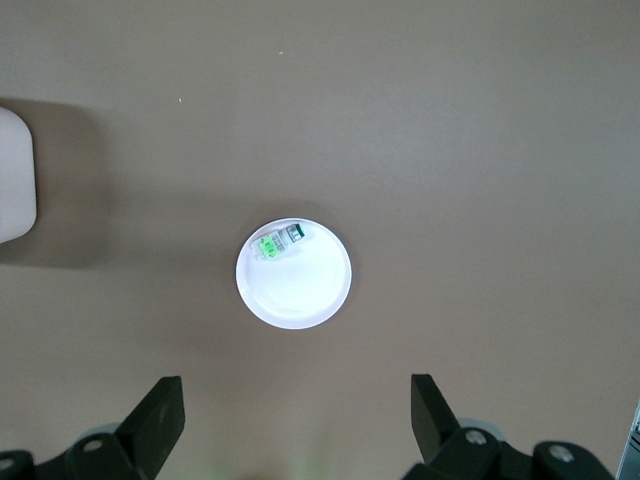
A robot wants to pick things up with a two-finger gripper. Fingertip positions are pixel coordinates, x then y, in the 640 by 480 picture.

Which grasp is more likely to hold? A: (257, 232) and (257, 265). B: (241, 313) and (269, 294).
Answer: B

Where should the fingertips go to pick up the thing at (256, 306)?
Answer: [[334, 280], [355, 284]]

